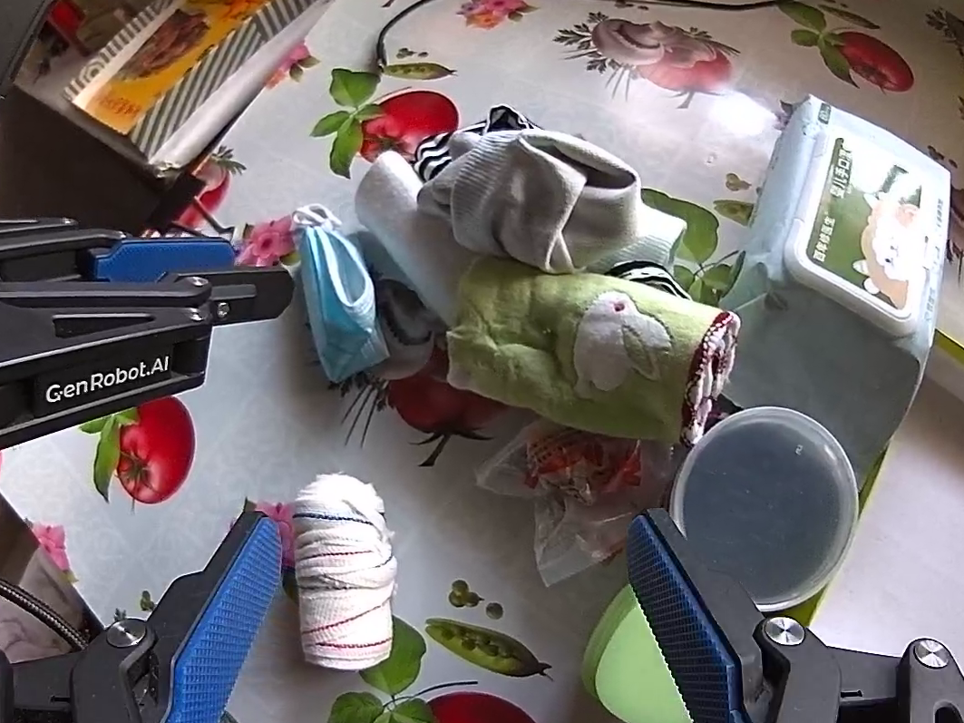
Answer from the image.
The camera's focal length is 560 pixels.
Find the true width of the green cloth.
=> 5.8 centimetres
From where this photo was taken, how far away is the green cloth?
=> 19.6 centimetres
